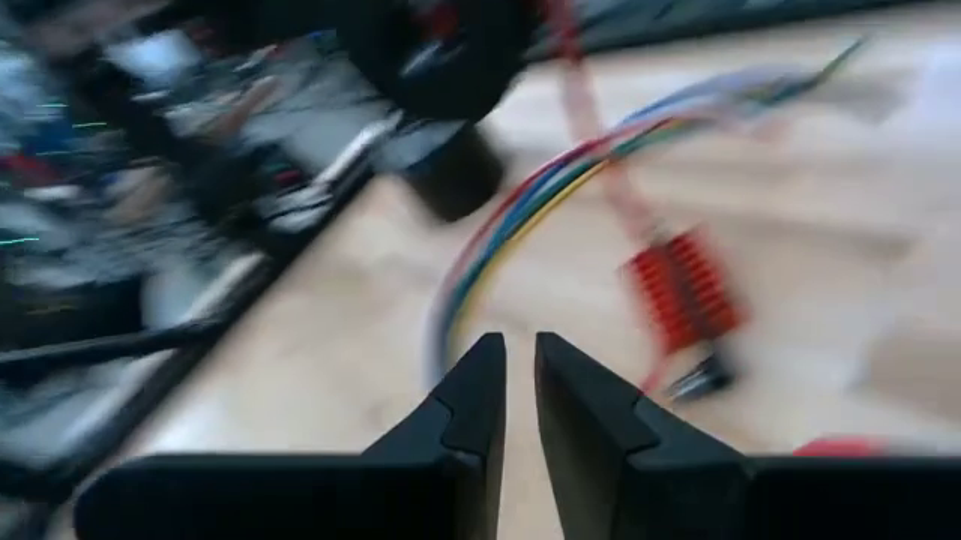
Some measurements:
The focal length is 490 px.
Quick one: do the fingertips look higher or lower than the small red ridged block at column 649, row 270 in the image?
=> In the image, the fingertips appear lower than the small red ridged block at column 649, row 270.
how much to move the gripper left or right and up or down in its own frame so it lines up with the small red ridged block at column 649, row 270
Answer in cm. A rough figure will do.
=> To line the gripper up with the small red ridged block at column 649, row 270 in its own frame, it should move 9 cm right and 5 cm down.
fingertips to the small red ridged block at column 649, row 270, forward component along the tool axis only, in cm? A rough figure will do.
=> Along the gripper's pointing direction, the small red ridged block at column 649, row 270 lies ahead of the fingertips by 17 cm.
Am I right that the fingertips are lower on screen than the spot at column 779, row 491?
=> No.
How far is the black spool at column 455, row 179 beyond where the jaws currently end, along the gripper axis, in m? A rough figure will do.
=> Along the gripper's pointing direction, the black spool at column 455, row 179 lies ahead of the fingertips by 0.34 m.
